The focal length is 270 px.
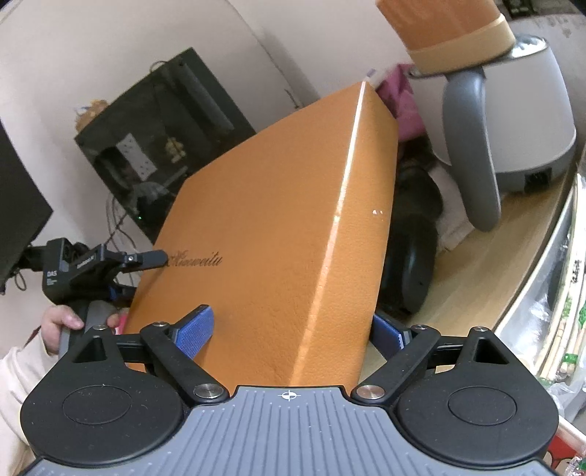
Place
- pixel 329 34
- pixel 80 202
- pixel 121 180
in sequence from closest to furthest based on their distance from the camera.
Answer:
pixel 329 34, pixel 121 180, pixel 80 202

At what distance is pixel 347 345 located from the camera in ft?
0.339

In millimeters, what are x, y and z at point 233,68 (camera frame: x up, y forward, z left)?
(536, 704, 169)

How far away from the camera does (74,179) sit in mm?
622

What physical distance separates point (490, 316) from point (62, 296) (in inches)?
15.92

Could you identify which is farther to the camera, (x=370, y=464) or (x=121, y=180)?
(x=121, y=180)

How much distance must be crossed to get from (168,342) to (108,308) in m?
0.269

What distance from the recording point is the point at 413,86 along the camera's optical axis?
20.6cm

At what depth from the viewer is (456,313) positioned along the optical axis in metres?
0.166

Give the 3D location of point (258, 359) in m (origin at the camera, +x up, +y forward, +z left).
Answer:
(-0.046, 0.104, 0.012)

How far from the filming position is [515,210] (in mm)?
183

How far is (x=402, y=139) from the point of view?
1.123 ft

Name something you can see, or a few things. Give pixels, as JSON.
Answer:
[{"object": "white kettle", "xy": [520, 121]}, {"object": "dark glass case", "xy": [161, 136]}]

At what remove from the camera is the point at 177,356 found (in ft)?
0.233

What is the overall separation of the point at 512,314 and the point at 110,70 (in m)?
1.001

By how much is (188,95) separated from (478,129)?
59.7 centimetres

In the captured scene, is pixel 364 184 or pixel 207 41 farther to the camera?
pixel 207 41

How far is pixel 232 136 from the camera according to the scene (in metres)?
0.592
